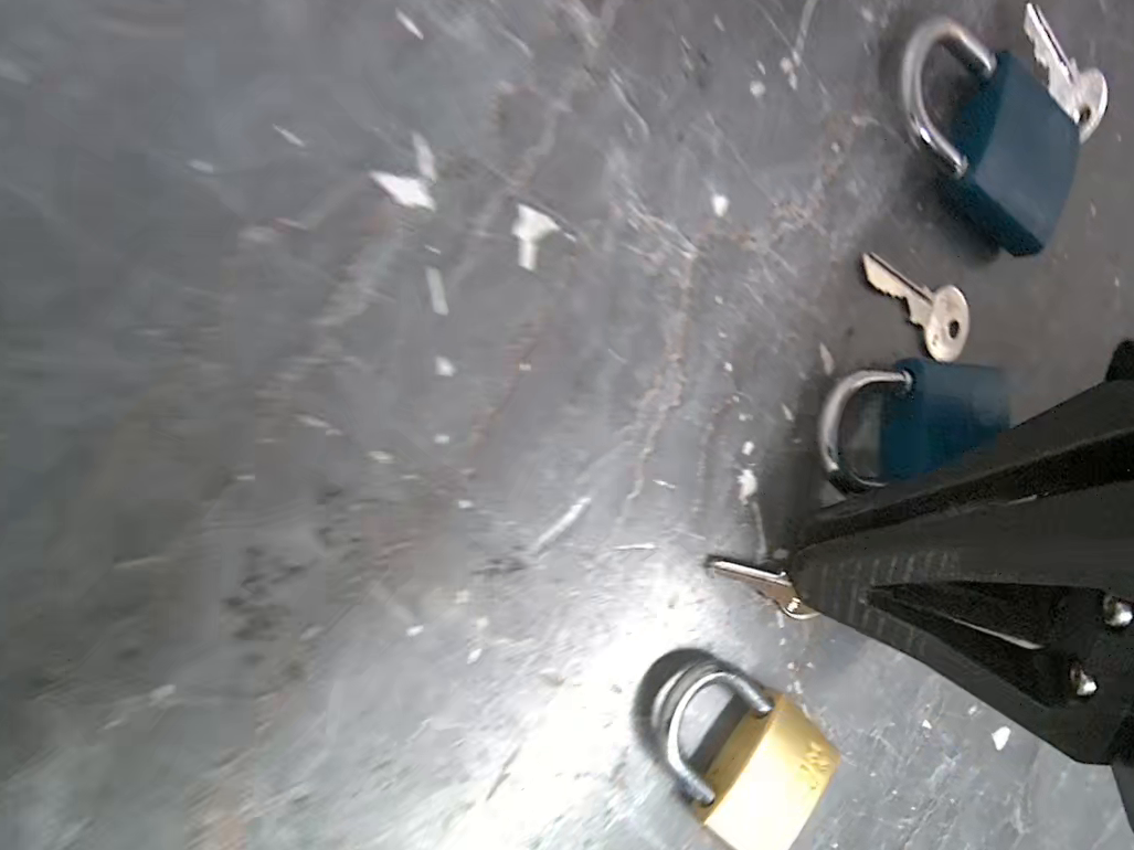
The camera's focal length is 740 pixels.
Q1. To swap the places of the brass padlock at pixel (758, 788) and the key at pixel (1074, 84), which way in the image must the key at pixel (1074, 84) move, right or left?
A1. left

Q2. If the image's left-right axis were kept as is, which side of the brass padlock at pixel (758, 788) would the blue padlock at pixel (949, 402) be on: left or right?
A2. right

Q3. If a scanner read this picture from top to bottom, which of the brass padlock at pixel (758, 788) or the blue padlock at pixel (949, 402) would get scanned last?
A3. the brass padlock

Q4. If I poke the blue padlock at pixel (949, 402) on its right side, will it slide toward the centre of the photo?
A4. yes

